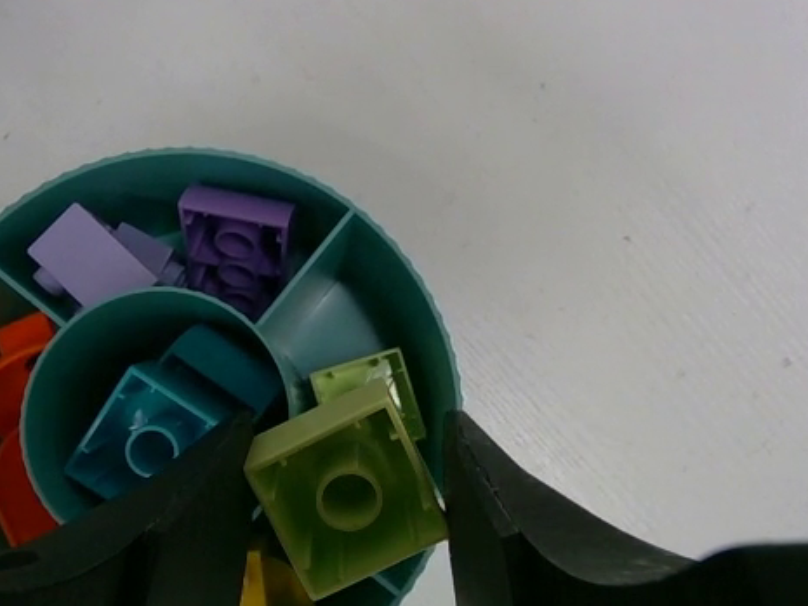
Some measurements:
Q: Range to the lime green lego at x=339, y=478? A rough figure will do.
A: 6in
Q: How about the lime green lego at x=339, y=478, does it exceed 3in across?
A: No
